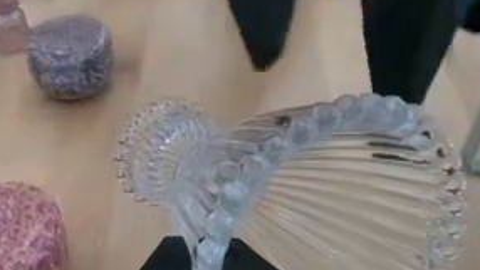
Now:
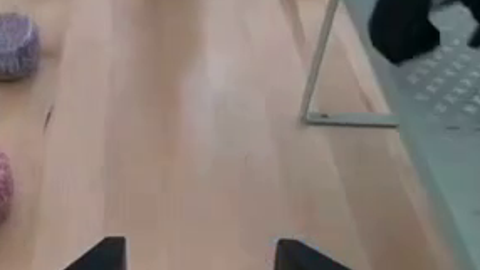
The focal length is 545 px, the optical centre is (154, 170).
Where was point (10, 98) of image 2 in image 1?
[74, 122]
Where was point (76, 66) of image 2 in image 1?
[157, 83]
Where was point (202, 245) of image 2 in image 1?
out of view
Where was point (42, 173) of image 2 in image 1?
[107, 227]
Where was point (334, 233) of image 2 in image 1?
out of view
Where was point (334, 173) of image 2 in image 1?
out of view
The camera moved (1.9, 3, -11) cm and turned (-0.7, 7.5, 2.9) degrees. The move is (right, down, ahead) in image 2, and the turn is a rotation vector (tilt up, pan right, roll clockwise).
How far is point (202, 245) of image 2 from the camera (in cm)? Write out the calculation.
In image 1: out of view, so can't triangulate
Depth ≈ 38.4 cm
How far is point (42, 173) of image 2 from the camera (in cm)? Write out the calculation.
In image 1: (107, 227)
Lens distortion: small
Without the rotation = (107, 227) rotated by (0.7, -7.5, -2.9) degrees = (37, 226)
Parallax in y = 226 − 173 = 53 px
Pixels from centre = 226 − 170 = 56 px
Depth = (focal length × move down − pixels from centre × move ahead) ÷ parallax = (545 × 3 − 56 × (-11)) ÷ 53 = (1635 − (-616)) ÷ 53 = 2251 ÷ 53 = 42.5 cm
